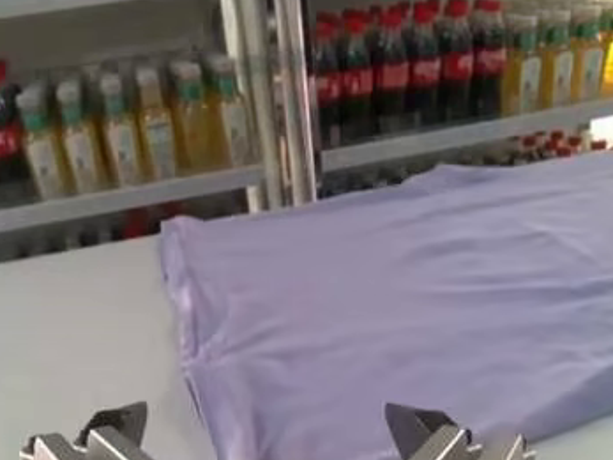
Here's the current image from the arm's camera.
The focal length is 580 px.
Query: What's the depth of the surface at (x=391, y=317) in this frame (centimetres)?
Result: 40.1 centimetres.
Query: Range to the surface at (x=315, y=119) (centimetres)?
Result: 104.4 centimetres.
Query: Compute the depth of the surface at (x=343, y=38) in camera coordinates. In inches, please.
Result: 45.5 inches.
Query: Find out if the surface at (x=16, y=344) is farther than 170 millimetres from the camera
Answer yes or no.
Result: Yes.
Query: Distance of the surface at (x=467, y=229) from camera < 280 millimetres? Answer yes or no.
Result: No.
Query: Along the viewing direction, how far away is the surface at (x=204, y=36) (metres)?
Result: 1.383 metres.
